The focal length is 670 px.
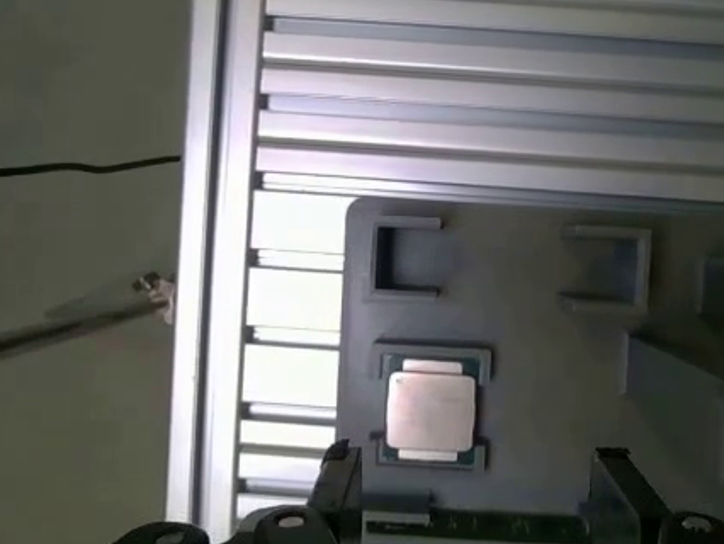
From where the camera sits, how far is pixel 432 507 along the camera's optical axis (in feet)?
1.11

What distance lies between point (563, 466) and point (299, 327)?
0.496 ft

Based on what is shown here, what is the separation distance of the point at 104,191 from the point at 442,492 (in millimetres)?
1018

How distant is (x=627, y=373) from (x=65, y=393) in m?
1.12

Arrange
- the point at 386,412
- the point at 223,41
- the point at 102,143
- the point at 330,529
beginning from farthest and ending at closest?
the point at 102,143, the point at 223,41, the point at 386,412, the point at 330,529

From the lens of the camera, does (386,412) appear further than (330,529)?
Yes

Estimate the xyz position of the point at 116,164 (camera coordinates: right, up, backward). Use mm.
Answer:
(-420, 186, -1195)

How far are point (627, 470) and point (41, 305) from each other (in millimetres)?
1244

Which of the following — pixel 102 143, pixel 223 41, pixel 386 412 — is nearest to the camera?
pixel 386 412

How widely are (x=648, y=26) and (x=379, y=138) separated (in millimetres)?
146

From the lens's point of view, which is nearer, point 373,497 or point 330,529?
point 330,529

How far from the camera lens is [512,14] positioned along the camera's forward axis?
0.33 metres

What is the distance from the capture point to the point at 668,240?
12.63 inches

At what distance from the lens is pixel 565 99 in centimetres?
32.8

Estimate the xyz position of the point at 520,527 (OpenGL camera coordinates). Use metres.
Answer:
(0.078, -0.125, -0.323)

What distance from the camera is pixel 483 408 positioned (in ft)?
1.10

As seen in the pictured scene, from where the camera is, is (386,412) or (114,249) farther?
(114,249)

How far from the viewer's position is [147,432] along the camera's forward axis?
121.0 centimetres

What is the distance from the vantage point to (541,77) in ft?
1.08

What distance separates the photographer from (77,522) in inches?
48.78

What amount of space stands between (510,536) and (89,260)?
105.2 cm

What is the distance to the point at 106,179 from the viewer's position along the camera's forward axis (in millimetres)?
1198

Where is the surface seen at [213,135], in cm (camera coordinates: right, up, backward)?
(-7.5, 7.0, -34.9)
